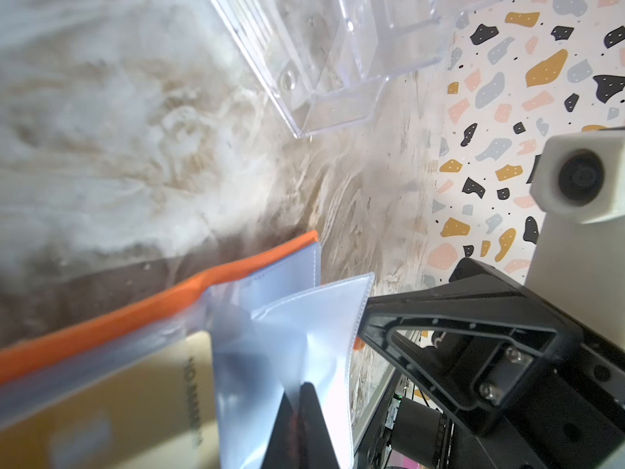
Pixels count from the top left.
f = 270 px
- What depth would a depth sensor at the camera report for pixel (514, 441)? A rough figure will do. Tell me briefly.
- Close to 12 cm.
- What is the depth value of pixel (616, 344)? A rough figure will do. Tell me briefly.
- That's 12 cm.
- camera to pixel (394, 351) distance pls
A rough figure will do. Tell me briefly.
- 13 cm from the camera.
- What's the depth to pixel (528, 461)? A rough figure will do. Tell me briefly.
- 11 cm.
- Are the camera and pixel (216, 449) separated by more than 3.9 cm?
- Yes.
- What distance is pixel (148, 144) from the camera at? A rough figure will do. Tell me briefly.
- It's about 7 cm away.
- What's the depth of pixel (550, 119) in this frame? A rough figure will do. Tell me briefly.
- About 52 cm.
